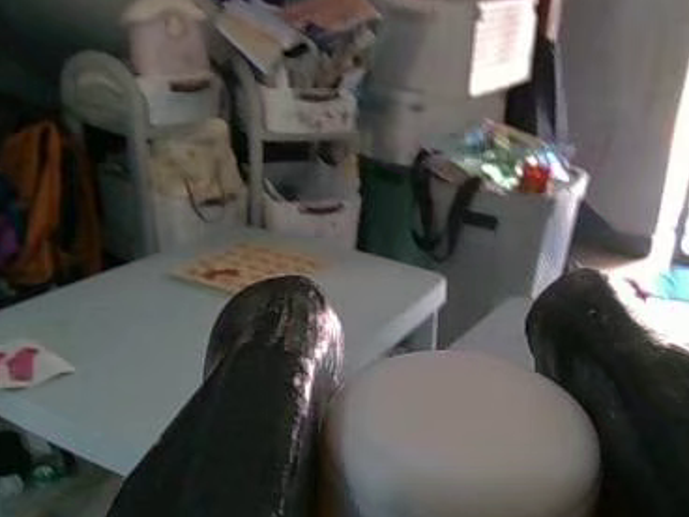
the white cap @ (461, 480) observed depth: 6.6 centimetres
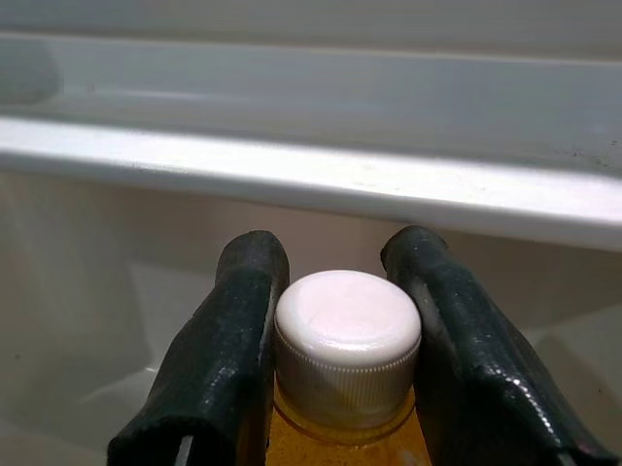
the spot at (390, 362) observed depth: 6.6 centimetres
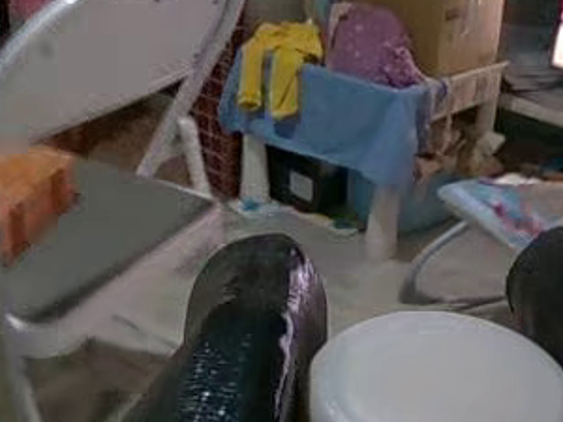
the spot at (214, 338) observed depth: 7.0 centimetres
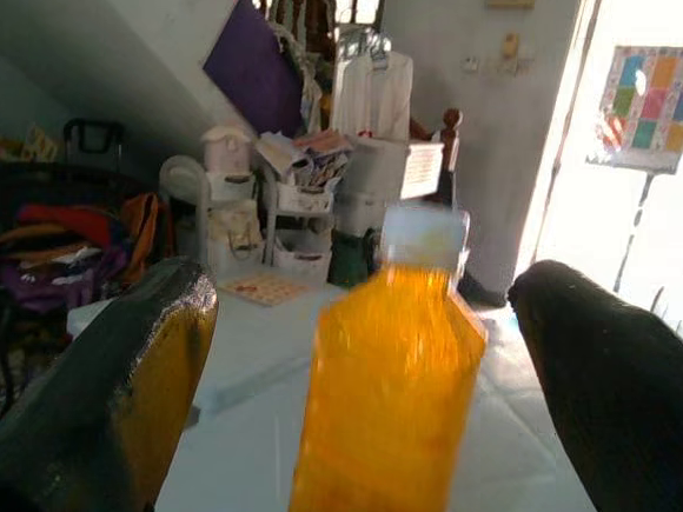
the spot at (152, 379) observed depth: 6.7 centimetres
